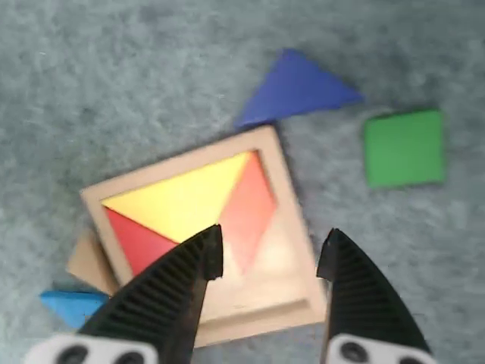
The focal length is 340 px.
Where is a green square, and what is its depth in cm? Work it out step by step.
Position in the image: (403, 148)
Edges: (402, 113), (405, 185)
Apparent size = √((405 - 402)² + (185 - 113)²) = 72 px
Physical size ≈ 3.9 cm
Distance = focal length × physical size / apparent size = 340 × 3.9 / 72 = 18.4 cm
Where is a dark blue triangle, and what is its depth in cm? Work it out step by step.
Position in the image: (296, 91)
Edges: (284, 49), (298, 114)
Apparent size = √((298 - 284)² + (114 - 49)²) = 66 px
Physical size ≈ 3.4 cm
Distance = focal length × physical size / apparent size = 340 × 3.4 / 66 = 17.5 cm
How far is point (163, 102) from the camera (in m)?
0.219
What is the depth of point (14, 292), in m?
0.282
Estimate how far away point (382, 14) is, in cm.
17.5
